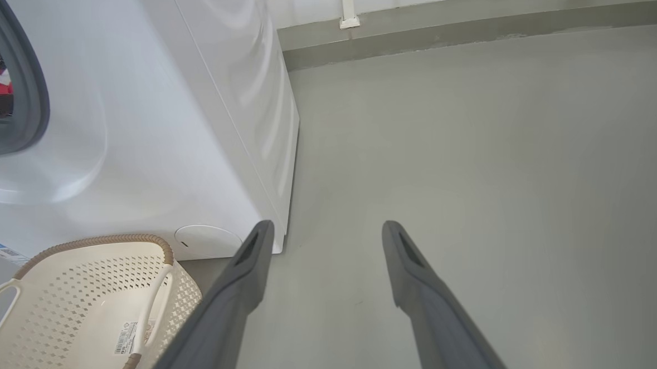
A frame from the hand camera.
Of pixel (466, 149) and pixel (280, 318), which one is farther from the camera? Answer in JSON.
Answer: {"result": "pixel (466, 149)"}
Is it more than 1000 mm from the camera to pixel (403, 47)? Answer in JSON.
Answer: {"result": false}
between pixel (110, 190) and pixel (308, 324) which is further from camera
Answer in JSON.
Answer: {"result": "pixel (308, 324)"}
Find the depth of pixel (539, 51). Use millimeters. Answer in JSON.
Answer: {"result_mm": 752}
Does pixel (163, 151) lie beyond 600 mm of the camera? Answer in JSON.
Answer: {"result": false}
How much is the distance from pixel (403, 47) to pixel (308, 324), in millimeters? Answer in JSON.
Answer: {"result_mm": 833}
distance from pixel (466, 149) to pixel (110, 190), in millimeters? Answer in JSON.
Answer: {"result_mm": 609}
